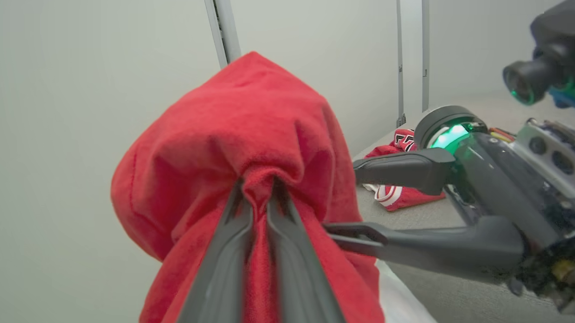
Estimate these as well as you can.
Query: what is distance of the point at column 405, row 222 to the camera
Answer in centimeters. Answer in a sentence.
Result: The point at column 405, row 222 lies at roughly 47.5 cm from the camera.
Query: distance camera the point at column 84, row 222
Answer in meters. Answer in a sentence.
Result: The depth of the point at column 84, row 222 is 0.519 m.
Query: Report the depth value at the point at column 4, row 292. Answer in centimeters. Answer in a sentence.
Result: From where the picture was taken, the point at column 4, row 292 is about 43.0 cm away.
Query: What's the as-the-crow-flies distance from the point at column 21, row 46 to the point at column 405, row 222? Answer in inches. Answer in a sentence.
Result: The Euclidean distance from the point at column 21, row 46 to the point at column 405, row 222 measures 29.1 in.
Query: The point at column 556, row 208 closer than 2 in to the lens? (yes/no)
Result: No.
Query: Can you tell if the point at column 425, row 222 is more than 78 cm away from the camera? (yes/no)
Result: No.
